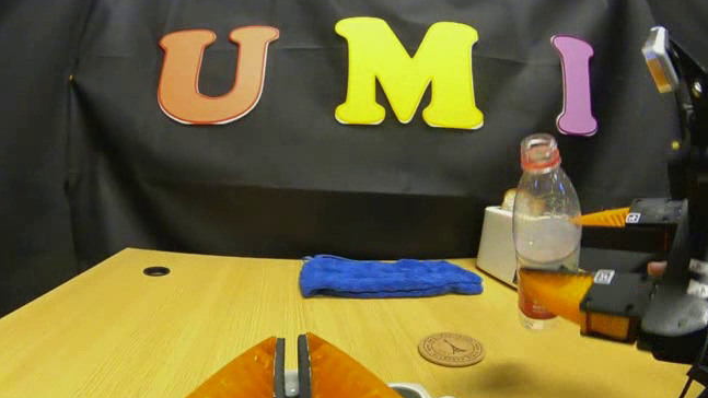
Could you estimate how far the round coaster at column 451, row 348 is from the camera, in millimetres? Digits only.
403

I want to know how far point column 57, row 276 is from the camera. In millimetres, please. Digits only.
608

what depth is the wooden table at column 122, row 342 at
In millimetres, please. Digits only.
311

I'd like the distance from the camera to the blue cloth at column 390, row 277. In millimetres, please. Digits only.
629

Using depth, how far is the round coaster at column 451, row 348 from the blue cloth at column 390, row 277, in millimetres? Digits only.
241

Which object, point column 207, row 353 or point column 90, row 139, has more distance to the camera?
point column 90, row 139

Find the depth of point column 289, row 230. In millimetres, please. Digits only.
753

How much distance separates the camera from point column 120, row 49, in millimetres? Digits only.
680

